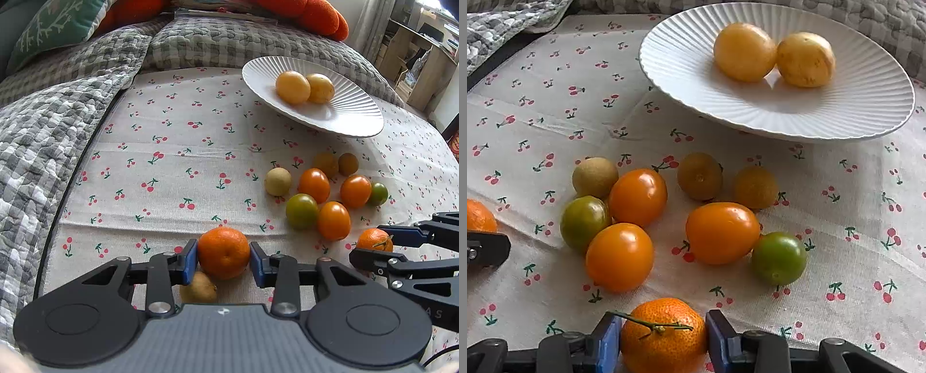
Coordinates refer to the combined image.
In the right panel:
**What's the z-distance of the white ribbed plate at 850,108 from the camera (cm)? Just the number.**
25.1

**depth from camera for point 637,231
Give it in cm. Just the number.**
17.5

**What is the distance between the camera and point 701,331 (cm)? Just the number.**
12.7

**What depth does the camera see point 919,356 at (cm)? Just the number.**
15.4

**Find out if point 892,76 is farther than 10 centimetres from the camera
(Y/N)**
Y

